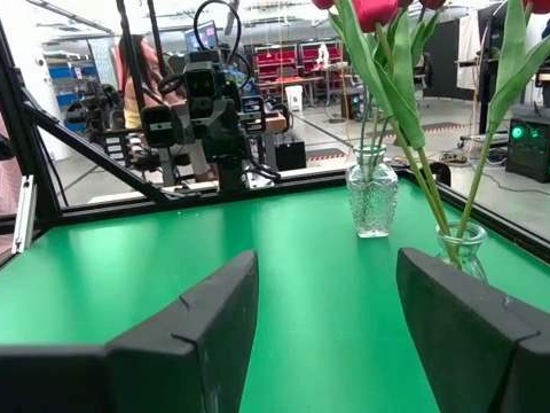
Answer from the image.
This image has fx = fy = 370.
> Estimate how much forward motion is left before the fingertips draw level with the leaf at (510, 90). [mm] Just the number.
207
> In this image, how far are the gripper's fingertips from the slim vase at (370, 176)? [mm] Just the number.
442
> From the wrist camera's point of view, how high or low is the leaf at (510, 90) relative to the gripper's aim? [mm]
up by 39
